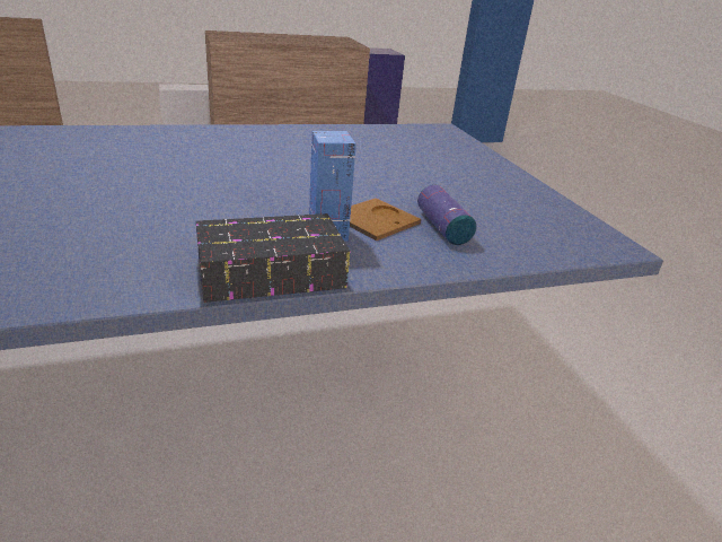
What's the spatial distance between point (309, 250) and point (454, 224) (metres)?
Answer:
0.26
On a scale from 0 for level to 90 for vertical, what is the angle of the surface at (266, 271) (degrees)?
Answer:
90
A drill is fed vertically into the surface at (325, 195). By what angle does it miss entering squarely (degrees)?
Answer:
90
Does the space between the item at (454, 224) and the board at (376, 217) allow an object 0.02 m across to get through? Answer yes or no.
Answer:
no
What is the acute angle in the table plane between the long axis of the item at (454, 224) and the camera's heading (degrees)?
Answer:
18
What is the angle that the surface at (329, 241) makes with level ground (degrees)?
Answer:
0
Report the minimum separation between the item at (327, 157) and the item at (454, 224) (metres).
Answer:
0.15
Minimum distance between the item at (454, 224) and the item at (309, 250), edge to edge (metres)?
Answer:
0.19
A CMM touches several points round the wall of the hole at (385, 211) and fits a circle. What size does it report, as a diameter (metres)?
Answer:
0.05
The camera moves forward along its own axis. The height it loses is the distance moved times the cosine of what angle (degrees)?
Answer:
59
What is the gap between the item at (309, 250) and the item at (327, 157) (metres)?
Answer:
0.02
